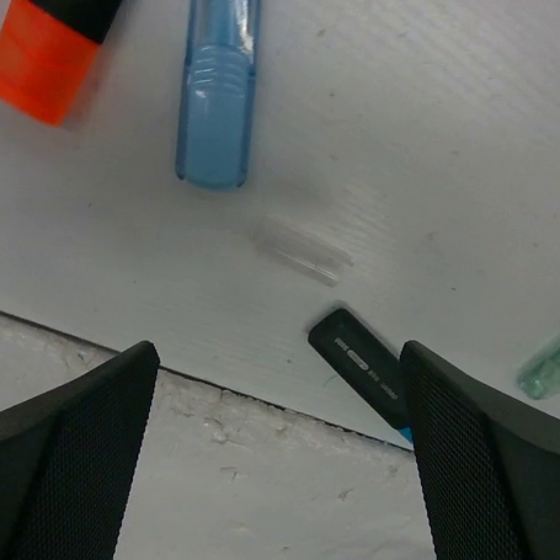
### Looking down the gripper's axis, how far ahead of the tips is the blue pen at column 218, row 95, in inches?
Around 3.2 in.

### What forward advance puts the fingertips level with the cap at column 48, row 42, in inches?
Around 3.1 in.

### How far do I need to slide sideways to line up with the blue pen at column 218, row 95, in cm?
1.8 cm to the left.

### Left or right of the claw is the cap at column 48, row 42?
Left.

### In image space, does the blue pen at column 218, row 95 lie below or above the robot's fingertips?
Above.

